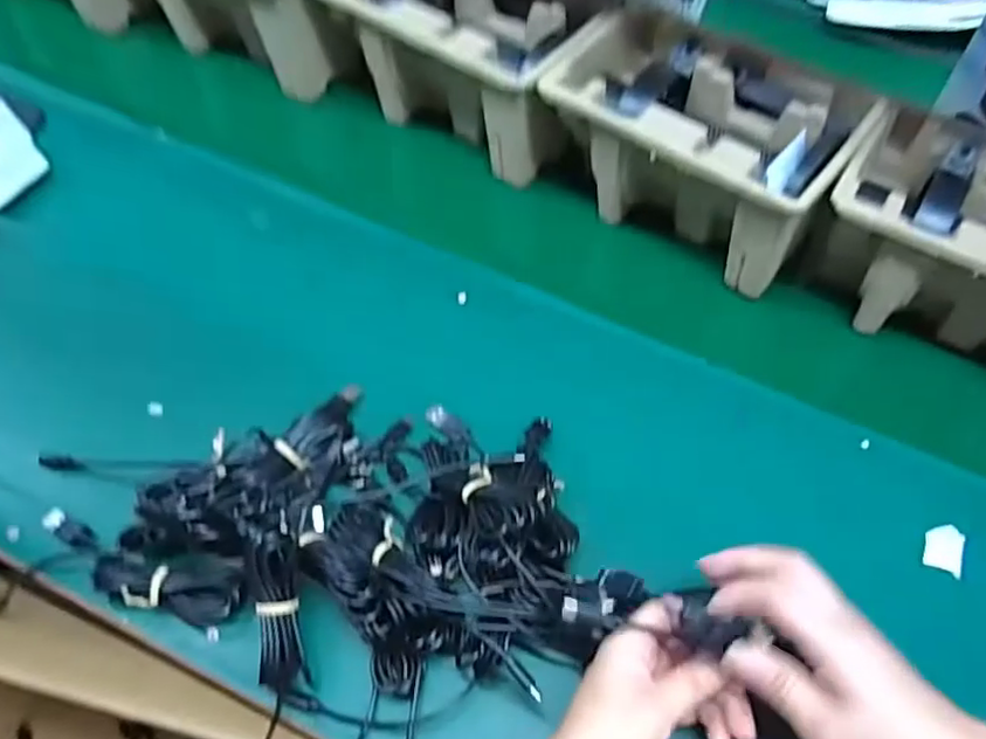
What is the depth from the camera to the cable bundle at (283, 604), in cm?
38.4
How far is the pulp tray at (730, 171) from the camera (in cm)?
56.5
